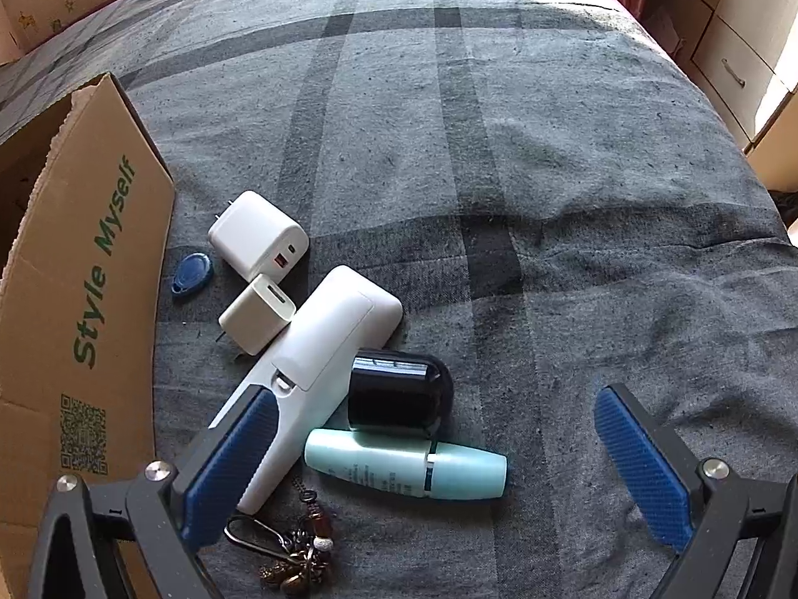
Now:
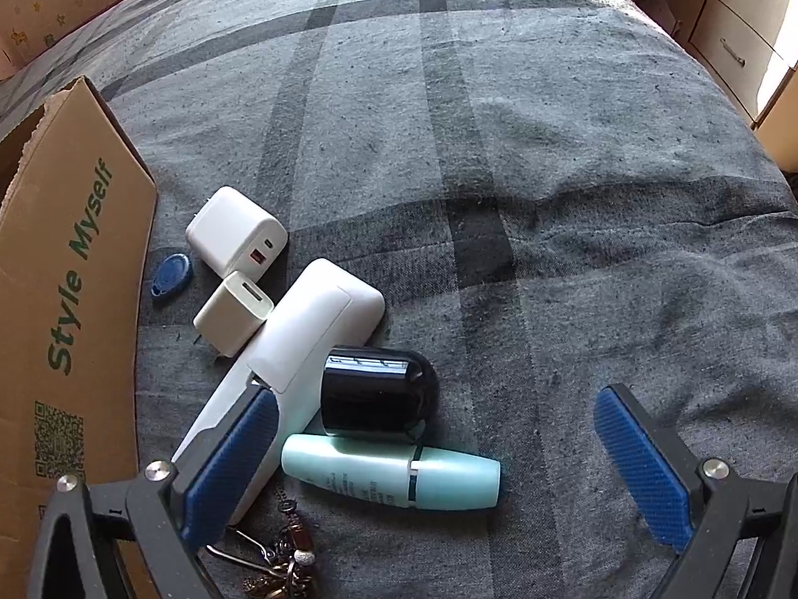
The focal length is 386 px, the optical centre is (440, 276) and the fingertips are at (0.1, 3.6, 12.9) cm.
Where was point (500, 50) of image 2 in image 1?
[512, 71]
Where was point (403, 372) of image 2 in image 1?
[423, 374]
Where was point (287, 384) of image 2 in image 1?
[311, 383]
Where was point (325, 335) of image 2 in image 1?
[349, 338]
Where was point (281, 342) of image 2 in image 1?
[306, 343]
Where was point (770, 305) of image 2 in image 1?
[752, 324]
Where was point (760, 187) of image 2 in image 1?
[750, 214]
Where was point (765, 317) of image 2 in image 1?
[748, 335]
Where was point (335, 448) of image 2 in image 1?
[357, 442]
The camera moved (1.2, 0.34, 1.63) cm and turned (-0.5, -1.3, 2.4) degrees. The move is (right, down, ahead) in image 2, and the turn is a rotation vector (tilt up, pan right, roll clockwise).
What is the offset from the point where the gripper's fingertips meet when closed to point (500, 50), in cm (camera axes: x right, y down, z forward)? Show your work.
Same point in image 1: (512, 71)
Lens distortion: significant, but it mostly cancels in the depth
Without the rotation = (512, 71) rotated by (0.5, 1.3, -2.4) degrees = (513, 63)
Disparity in x = 513 - 500 = 13 px
Pixels from centre = 513 - 440 = 73 px
Depth = (focal length * move right - pixels from centre * move ahead) / disparity = (386 * 1.2 - 73 * 1.63) / 13 = (463.2 - 118.99) / 13 = 344.21 / 13 = 26.5 cm
Right of the camera: about 4.8 cm
Down from the camera: about -17.8 cm
Offset = (right, down, depth) - fingertips = (4.8, -17.8, 26.5) - (0.1, 3.6, 12.9) = (4.7, -21.4, 13.6) cm
Would closing now pinch that exact spot? no
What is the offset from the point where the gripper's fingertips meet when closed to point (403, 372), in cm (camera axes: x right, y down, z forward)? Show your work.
Same point in image 1: (423, 374)
Lens distortion: small
Without the rotation = (423, 374) rotated by (0.5, 1.3, -2.4) degrees = (436, 371)
Disparity in x = 436 - 403 = 33 px
Pixels from centre = 436 - 440 = -4 px
Depth = (focal length * move right - pixels from centre * move ahead) / disparity = (386 * 1.2 - (-4) * 1.63) / 33 = (463.2 - (-6.52)) / 33 = 469.72 / 33 = 14.2 cm
Right of the camera: about -1.4 cm
Down from the camera: about 3.7 cm
Offset = (right, down, depth) - fingertips = (-1.4, 3.7, 14.2) - (0.1, 3.6, 12.9) = (-1.5, 0.1, 1.3) cm
Would closing now pinch that exact spot? maybe
